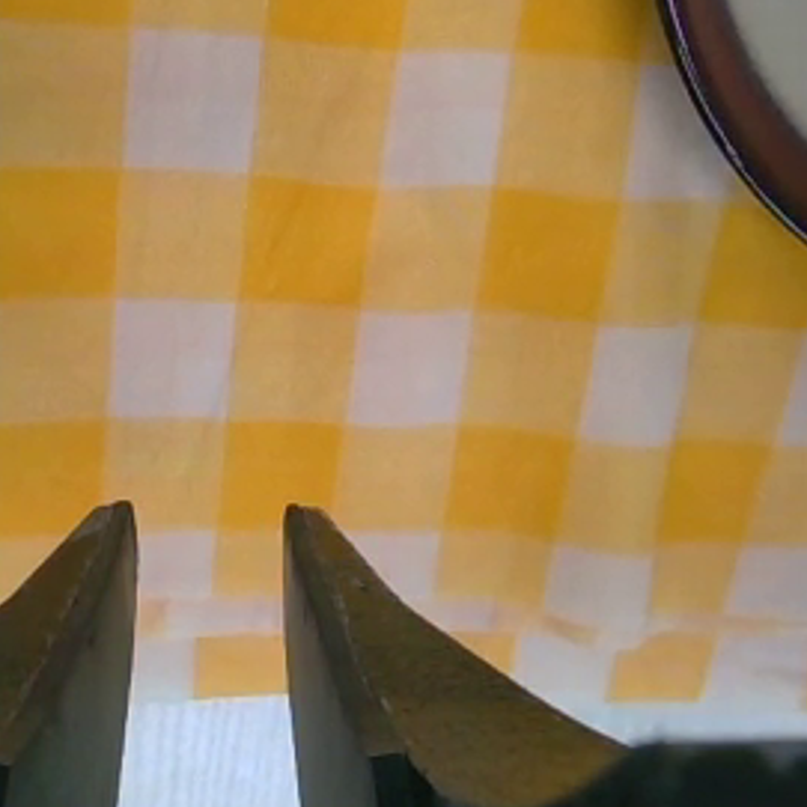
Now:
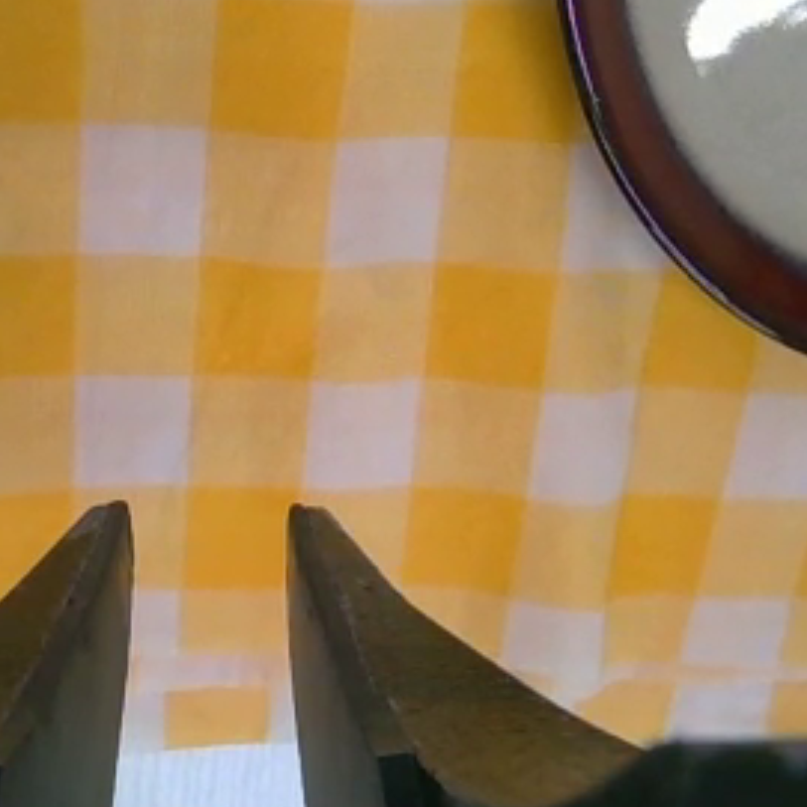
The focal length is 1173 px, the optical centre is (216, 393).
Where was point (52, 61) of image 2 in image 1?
out of view
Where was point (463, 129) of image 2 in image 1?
[529, 44]
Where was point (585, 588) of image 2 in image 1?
[633, 533]
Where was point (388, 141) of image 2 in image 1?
[451, 54]
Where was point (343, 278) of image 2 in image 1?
[398, 200]
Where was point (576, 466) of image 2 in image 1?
[629, 405]
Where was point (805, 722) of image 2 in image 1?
out of view
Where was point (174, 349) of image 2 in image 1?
[219, 272]
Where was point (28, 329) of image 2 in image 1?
[67, 246]
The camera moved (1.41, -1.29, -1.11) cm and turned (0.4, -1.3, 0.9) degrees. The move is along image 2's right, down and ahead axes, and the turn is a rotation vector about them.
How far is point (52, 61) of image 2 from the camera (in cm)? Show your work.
Match in image 1: out of view, so can't triangulate
Estimated depth ≈ 21.4 cm
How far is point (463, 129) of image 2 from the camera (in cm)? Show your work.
Match in image 1: (529, 44)
Lens distortion: small
Corrected for the turn = (529, 44) rotated by (-0.4, 1.3, -0.9) degrees = (552, 46)
Parallax in x = 552 − 463 = 89 px
Pixels from centre = 552 − 216 = 336 px
Depth = (focal length × move right − pixels from centre × move ahead) ÷ parallax = (1173 × 1.41 − 336 × (-1.11)) ÷ 89 = (1653.93 − (-372.96)) ÷ 89 = 2026.89 ÷ 89 = 22.8 cm
